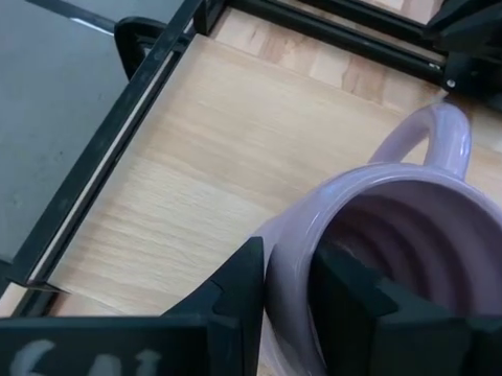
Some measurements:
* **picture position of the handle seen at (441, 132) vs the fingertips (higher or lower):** higher
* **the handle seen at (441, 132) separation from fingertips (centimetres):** 7
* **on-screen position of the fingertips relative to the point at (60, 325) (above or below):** above
